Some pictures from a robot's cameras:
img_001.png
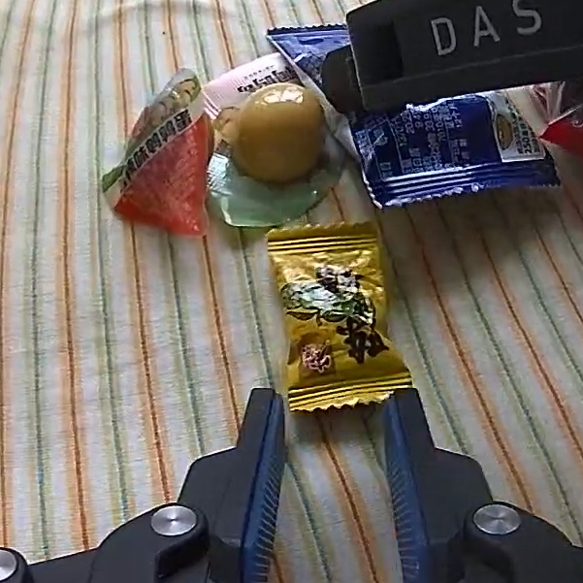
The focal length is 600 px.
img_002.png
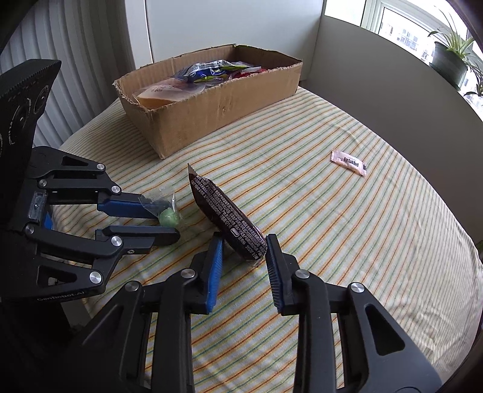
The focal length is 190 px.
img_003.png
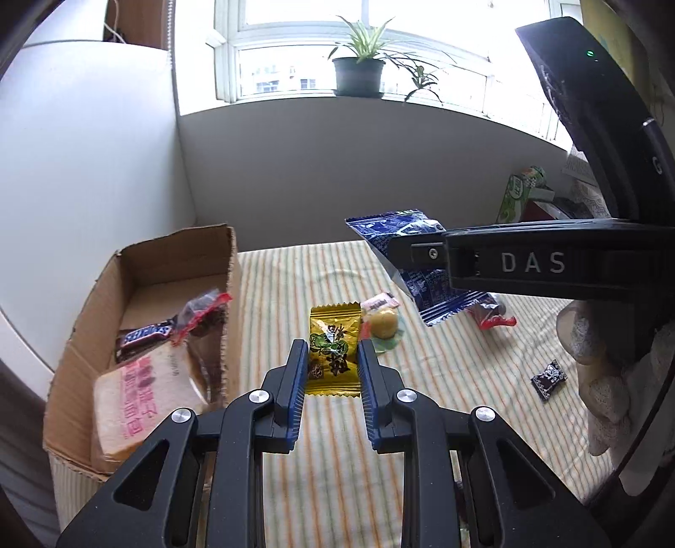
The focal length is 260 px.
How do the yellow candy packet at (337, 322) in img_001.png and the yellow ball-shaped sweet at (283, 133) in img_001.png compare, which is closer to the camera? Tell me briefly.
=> The yellow candy packet is nearer.
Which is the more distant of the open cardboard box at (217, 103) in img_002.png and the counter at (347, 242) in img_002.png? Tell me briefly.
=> That would be the open cardboard box.
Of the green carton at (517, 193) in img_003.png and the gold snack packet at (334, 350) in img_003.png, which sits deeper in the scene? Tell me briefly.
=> The more distant is the green carton.
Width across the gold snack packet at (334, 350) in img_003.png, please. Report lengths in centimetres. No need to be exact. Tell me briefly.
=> Something like 2 centimeters.
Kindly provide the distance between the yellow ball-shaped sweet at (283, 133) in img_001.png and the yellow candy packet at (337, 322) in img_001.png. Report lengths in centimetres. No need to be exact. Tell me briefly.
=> Estimated: 5 centimeters.
